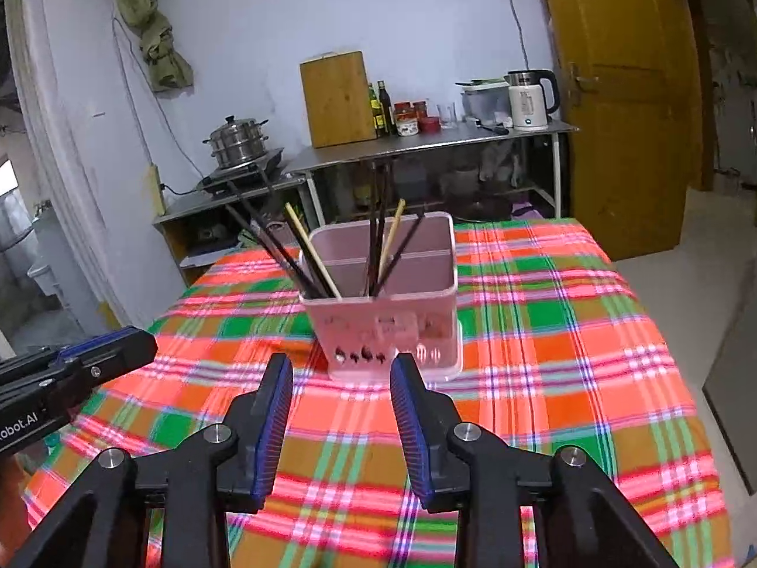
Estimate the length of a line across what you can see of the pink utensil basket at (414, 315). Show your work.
Actual size ≈ 14.1 cm
Opposite edges: (303, 306), (456, 295)
Size in pixels = √((456 - 303)² + (306 - 295)²) = 153 px
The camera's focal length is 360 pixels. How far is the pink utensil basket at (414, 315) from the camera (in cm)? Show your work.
Distance = focal length · actual size / size in pixels = 360 · 14.1 / 153 = 33.2 cm
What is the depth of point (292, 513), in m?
0.255
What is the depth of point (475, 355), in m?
0.362
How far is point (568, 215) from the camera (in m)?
1.401
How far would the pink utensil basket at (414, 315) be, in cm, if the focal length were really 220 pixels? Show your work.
Distance = focal length · actual size / size in pixels = 220 · 14.1 / 153 = 20.3 cm
